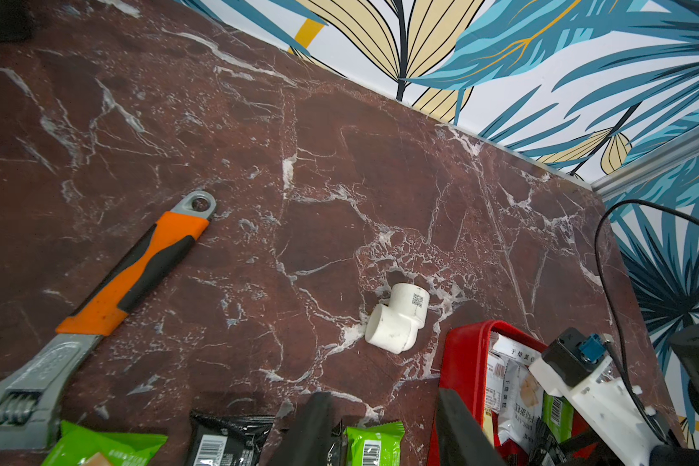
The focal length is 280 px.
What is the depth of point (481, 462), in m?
0.063
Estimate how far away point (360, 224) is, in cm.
30.7
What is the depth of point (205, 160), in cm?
25.5
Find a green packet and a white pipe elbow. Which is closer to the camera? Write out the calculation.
Green packet: pixel (373, 444), depth ≈ 22.1 cm
White pipe elbow: pixel (396, 322), depth ≈ 24.6 cm
Compare the depths: 22.1 < 24.6
Closer: green packet
